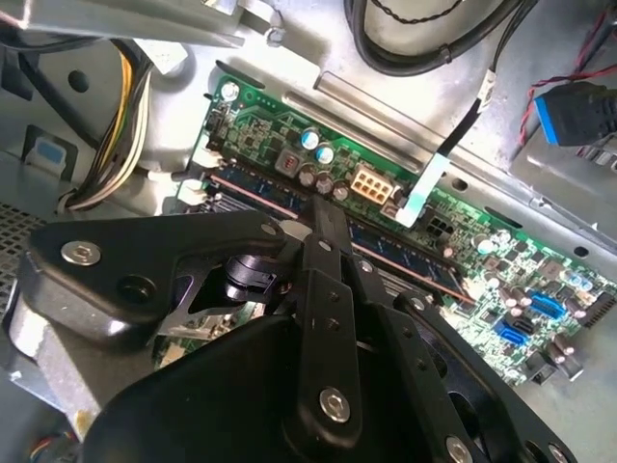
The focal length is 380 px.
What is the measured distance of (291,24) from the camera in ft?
0.58

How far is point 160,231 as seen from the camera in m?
0.09

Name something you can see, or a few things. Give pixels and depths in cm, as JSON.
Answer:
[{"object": "ram", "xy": [405, 254], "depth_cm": 19.4}]

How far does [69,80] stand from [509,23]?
204 millimetres

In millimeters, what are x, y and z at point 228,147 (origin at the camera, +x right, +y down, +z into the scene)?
(-39, -41, 187)

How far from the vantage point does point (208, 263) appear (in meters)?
0.10

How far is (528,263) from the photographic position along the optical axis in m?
0.21

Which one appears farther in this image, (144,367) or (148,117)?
(148,117)

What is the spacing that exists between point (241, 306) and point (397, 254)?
0.10 metres

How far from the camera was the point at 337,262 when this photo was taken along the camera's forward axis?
0.390 feet

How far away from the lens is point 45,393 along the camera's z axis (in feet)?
0.24

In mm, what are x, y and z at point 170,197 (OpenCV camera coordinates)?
(-75, -18, 207)

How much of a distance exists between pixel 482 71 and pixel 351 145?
71 millimetres

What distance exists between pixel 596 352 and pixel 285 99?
22.1 cm

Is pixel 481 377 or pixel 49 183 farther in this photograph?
pixel 49 183

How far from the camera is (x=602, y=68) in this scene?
0.18 metres

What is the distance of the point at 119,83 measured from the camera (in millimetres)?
187

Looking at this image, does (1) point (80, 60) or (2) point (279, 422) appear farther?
(1) point (80, 60)
